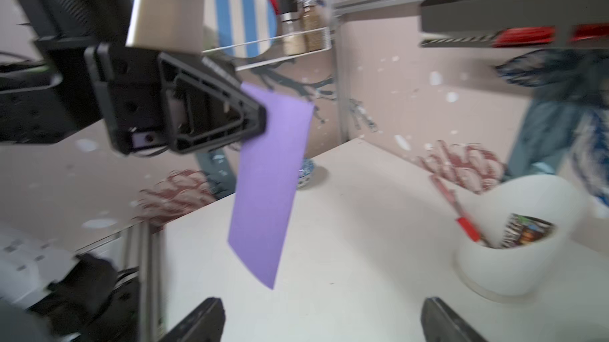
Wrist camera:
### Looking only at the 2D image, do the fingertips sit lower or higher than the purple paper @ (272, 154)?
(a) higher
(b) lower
b

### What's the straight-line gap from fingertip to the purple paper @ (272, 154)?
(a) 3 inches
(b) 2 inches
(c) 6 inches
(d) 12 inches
a

